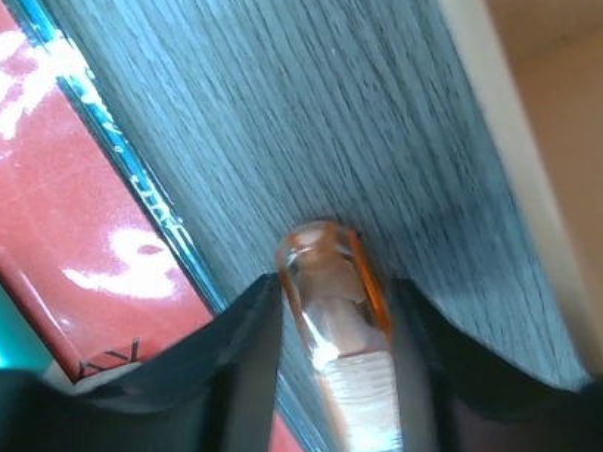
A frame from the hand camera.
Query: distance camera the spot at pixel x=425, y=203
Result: About 13.8 cm.
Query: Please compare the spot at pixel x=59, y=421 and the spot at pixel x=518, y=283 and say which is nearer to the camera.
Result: The spot at pixel x=59, y=421.
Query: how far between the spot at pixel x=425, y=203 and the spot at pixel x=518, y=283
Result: About 3.4 cm.
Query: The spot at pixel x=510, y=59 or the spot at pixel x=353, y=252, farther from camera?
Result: The spot at pixel x=353, y=252.
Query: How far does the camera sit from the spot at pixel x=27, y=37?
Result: About 12.4 cm.
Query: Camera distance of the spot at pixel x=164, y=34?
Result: About 12.5 cm.
